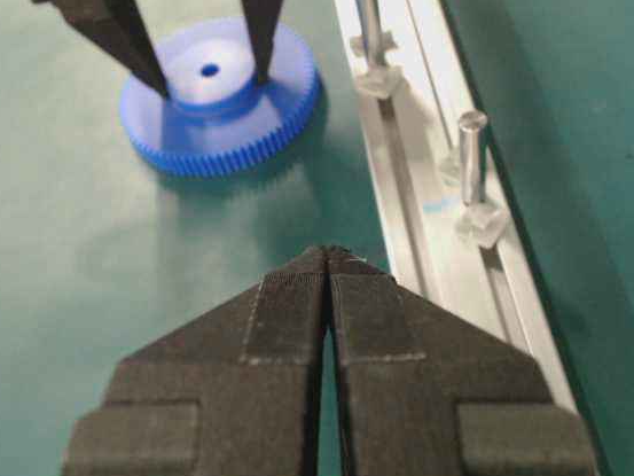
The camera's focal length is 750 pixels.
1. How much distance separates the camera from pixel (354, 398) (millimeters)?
Estimated at 96 millimeters.
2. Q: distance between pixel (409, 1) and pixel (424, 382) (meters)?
I'd say 0.401 meters.
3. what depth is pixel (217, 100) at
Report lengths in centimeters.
Approximately 41.9 centimeters.
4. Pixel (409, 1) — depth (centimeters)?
Depth: 45.4 centimeters.
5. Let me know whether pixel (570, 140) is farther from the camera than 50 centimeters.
no
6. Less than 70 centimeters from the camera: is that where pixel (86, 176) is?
yes
